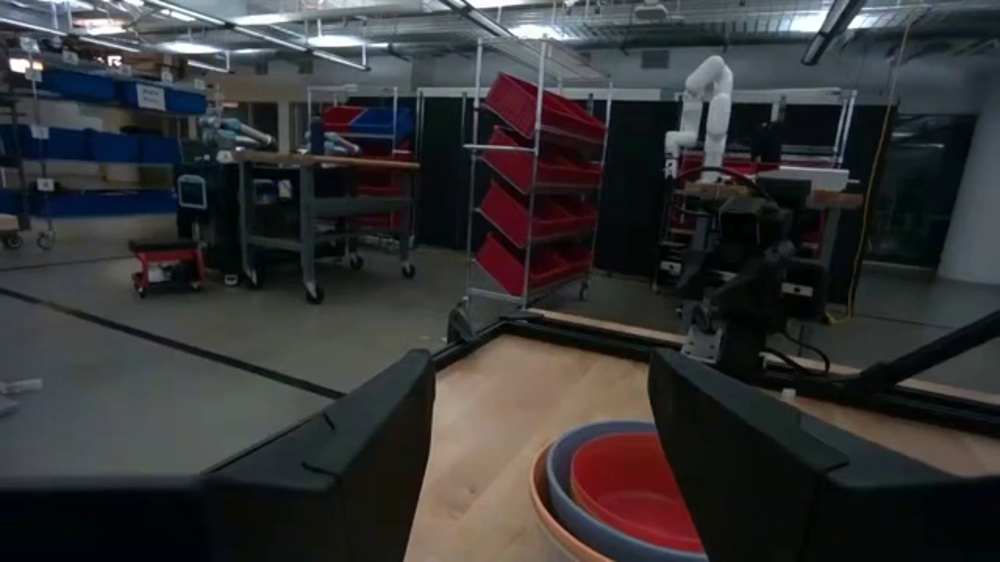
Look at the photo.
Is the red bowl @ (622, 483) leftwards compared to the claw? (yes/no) No.
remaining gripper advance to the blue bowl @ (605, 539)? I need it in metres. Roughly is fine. 0.11 metres.
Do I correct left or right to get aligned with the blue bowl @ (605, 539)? Right.
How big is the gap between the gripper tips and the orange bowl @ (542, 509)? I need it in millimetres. 217 millimetres.
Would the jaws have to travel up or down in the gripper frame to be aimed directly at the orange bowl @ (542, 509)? Down.
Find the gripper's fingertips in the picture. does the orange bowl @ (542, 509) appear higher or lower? Lower.
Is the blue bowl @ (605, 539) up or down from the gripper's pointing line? Down.
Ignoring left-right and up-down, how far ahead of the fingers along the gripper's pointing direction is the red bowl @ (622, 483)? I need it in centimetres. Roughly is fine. 20 centimetres.
